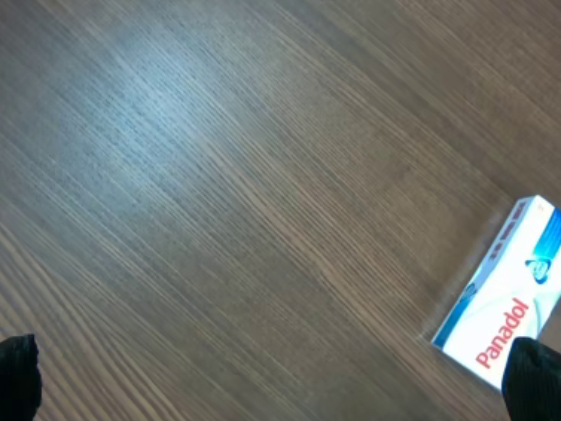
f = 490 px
what is distance of the spot at pixel 276,405 to the camera It's 12.4 inches away.
Roughly how far is the Panadol box at 520,289 from the spot at pixel 390,268 in the actual scene? About 3.2 inches apart.
Quick check: how far is the spot at pixel 101,296 from the spot at pixel 225,378? Estimated: 3.7 inches.
what is distance of the Panadol box at 520,289 to the camera Roughly 12.1 inches from the viewpoint.
What is the depth value of the spot at pixel 101,296? About 12.2 inches.
I need the actual distance from the spot at pixel 93,386 to the spot at pixel 52,92, not the on-screen one. About 7.7 inches, straight-line.
Depth to the spot at pixel 225,378, please. I'd say 12.3 inches.
How far away does the spot at pixel 93,386 sit from the point where this was shot? About 12.0 inches.
